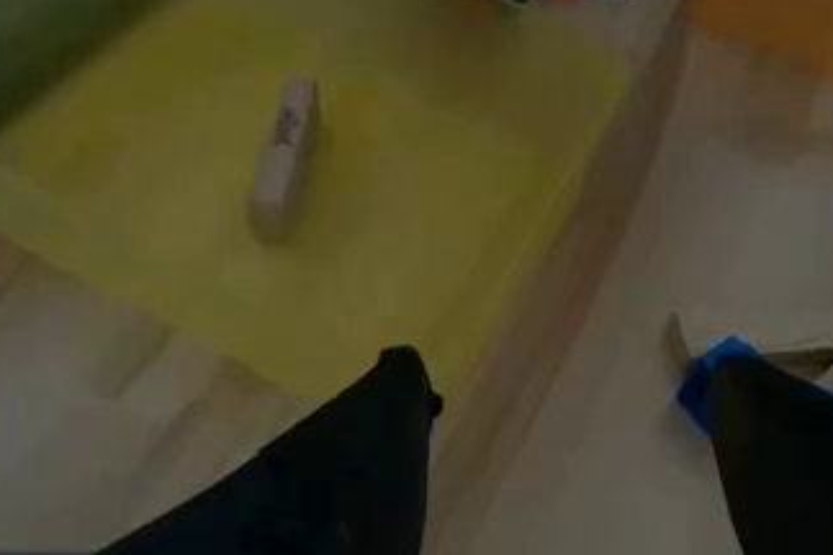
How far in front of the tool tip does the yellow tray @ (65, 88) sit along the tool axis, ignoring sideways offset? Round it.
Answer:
Something like 29 centimetres.
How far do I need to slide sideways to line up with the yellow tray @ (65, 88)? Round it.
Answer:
Should be 22 centimetres to the left.
